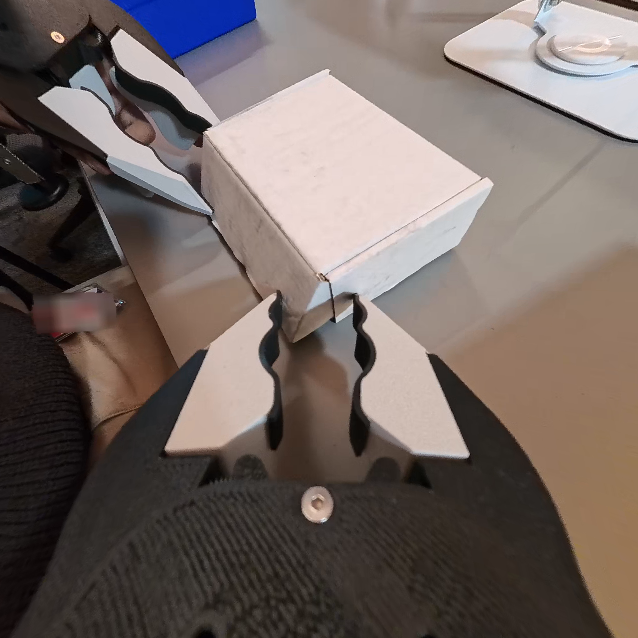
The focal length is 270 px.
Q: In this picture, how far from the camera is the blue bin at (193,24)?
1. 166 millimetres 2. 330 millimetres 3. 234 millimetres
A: 2.
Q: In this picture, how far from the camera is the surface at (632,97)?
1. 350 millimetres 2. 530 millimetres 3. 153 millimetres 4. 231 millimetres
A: 4.
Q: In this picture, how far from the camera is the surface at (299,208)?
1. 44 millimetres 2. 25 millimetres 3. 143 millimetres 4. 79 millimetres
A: 3.
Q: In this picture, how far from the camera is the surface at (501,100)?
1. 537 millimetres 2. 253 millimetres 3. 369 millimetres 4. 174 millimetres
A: 2.
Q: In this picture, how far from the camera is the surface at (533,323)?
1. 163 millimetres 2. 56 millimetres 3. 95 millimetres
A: 1.
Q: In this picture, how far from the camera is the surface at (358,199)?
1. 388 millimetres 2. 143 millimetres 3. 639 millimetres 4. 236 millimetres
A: 2.
